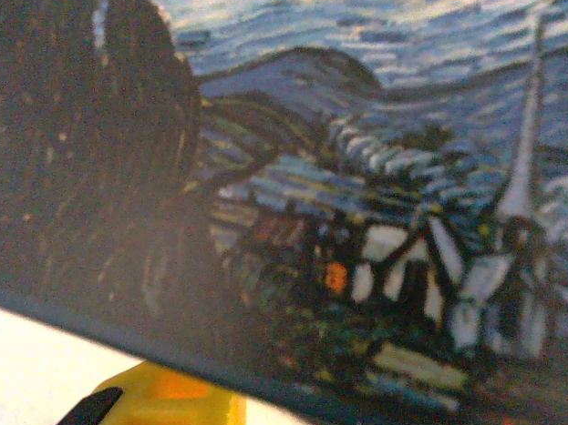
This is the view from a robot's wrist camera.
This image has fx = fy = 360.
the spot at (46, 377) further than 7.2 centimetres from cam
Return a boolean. True
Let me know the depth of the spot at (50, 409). 14.3 centimetres
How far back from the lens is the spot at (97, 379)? 13.9 centimetres
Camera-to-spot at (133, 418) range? 5.4 centimetres
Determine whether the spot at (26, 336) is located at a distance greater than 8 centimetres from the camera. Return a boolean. True
